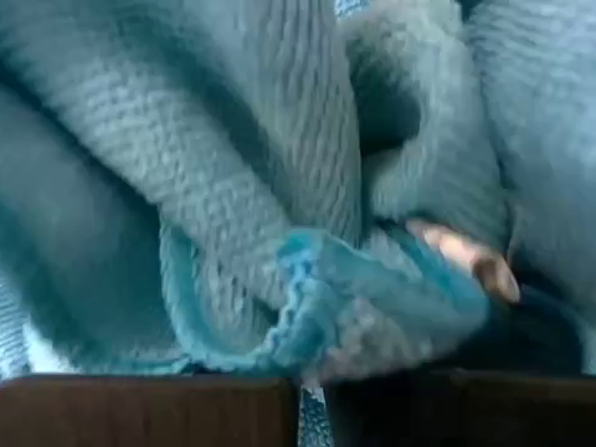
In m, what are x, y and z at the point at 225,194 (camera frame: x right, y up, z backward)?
(-0.015, 0.006, -0.084)

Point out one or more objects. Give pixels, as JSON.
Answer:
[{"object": "light blue towel", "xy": [308, 343]}]

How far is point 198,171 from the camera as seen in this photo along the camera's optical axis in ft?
0.275

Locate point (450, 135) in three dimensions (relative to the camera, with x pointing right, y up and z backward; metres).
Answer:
(0.032, 0.018, -0.087)

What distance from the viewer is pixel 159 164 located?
8.3cm

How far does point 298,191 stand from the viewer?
87mm

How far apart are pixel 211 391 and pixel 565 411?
33mm

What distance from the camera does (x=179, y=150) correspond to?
0.273 ft

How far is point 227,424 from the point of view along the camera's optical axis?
0.116ft

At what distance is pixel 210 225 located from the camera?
8.4 cm

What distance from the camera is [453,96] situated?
0.088 meters

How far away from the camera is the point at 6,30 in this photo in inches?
2.96

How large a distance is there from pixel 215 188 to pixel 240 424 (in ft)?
0.184

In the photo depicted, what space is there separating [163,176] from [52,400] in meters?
0.057

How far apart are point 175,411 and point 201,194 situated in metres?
0.055
